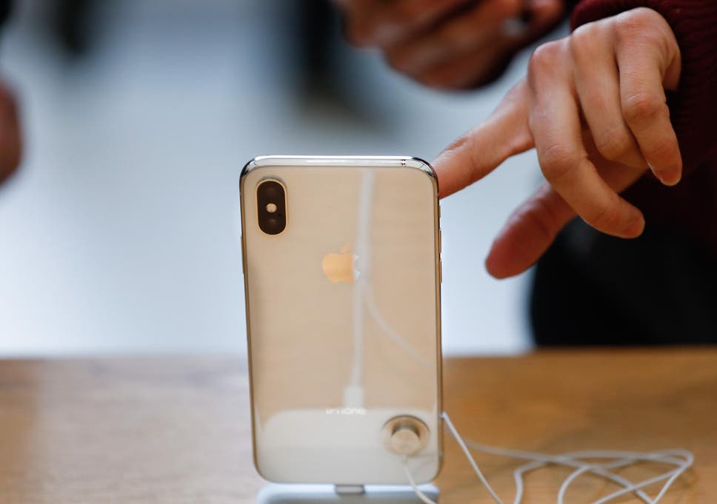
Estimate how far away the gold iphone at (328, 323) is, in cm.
65.4
